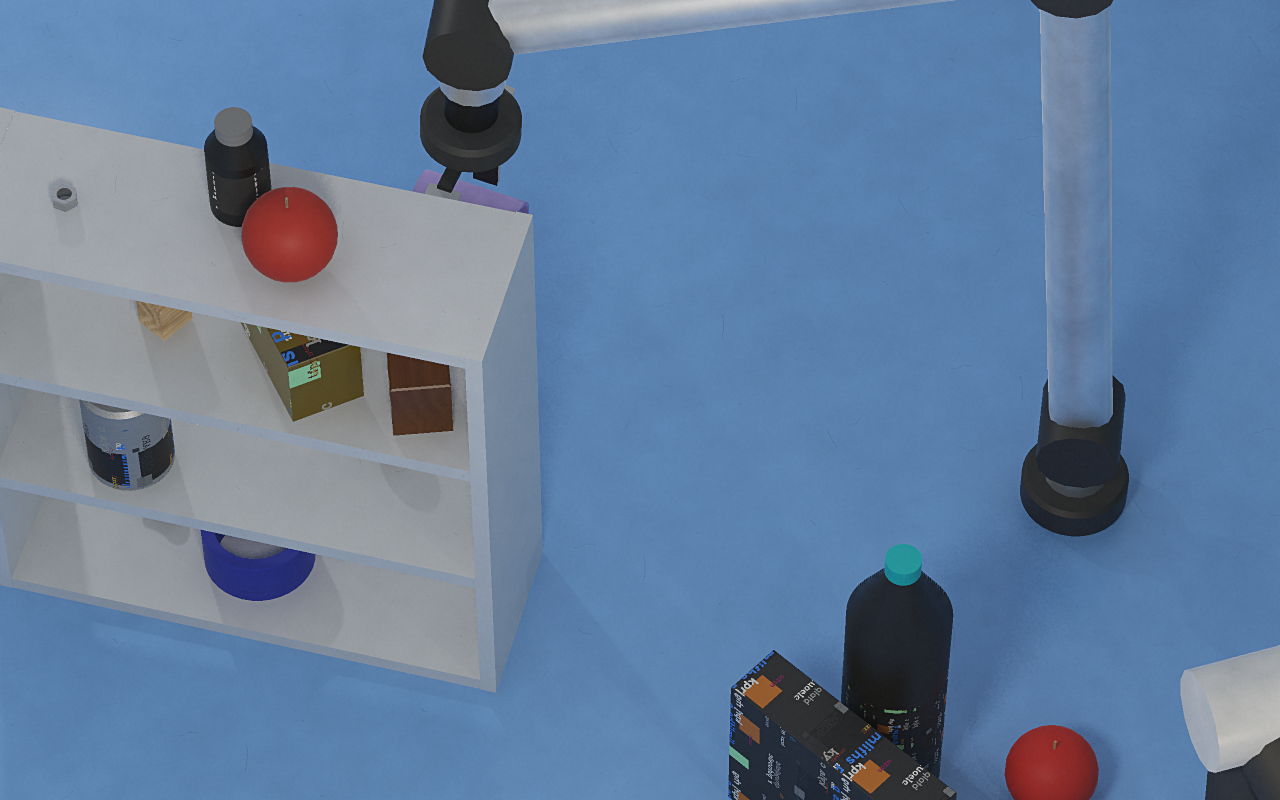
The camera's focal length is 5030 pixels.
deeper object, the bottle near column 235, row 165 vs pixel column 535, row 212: pixel column 535, row 212
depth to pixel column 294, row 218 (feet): 13.0
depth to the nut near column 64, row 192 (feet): 13.4
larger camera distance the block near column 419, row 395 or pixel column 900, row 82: pixel column 900, row 82
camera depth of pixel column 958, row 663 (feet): 14.3
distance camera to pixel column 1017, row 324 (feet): 15.1
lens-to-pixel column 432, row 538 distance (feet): 13.9
